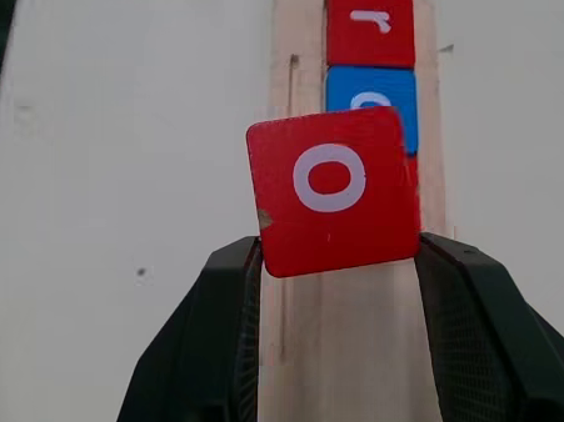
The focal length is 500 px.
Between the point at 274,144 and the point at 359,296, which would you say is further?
the point at 359,296

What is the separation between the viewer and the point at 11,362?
0.517 feet

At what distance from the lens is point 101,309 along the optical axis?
6.38 inches

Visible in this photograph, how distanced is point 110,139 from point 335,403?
0.387ft

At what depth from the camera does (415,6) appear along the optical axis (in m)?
0.190

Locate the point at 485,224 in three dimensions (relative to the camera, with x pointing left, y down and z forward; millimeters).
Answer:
(-71, 5, 171)

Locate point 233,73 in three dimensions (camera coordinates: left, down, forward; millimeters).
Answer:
(18, -51, 182)

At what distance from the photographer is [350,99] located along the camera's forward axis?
0.171 meters

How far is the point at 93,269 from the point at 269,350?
65mm

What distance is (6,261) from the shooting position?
16.5cm

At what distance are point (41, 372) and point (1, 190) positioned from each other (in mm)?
64

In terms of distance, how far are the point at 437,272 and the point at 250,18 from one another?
13.5cm

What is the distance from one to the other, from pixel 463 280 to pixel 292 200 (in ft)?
0.115

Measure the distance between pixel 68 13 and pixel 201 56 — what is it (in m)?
0.055

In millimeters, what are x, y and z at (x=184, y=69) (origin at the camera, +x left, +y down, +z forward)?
(36, -53, 181)

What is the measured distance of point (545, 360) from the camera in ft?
0.204

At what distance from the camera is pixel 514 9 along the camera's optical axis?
0.627 feet

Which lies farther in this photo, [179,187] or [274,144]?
[179,187]

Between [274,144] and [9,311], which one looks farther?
[9,311]

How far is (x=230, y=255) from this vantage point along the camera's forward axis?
9.1cm

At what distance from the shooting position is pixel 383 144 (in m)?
0.096
